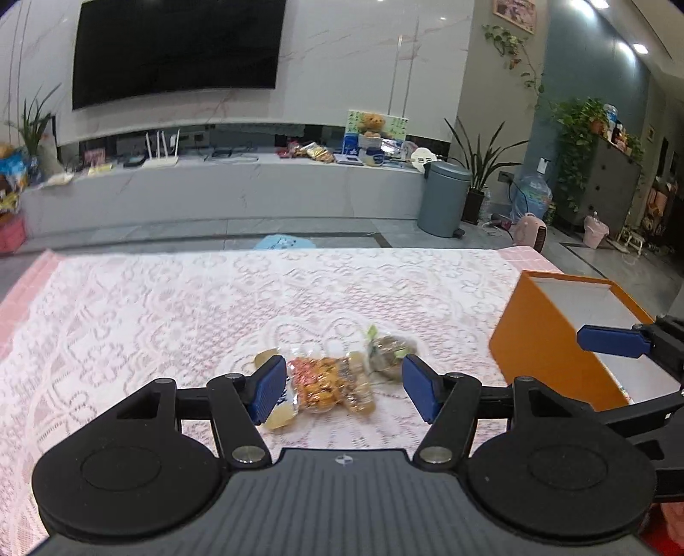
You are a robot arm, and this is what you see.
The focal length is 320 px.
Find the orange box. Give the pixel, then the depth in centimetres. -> (543, 342), 28 cm
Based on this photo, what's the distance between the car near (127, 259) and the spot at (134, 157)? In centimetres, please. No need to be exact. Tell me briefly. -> I can't spot any car.
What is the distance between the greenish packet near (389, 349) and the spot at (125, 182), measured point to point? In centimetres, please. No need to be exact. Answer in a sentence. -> The direct distance between the greenish packet near (389, 349) and the spot at (125, 182) works out to 166 cm.
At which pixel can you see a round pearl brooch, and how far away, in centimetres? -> I don't see a round pearl brooch.
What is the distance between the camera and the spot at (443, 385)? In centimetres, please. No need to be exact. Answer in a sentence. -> The camera is separated from the spot at (443, 385) by 10 cm.
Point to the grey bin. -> (445, 197)
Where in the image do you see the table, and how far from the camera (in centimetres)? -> (171, 308), 37 cm
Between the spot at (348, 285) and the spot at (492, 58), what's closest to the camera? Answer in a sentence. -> Of the spot at (348, 285) and the spot at (492, 58), the shallower in depth is the spot at (348, 285).
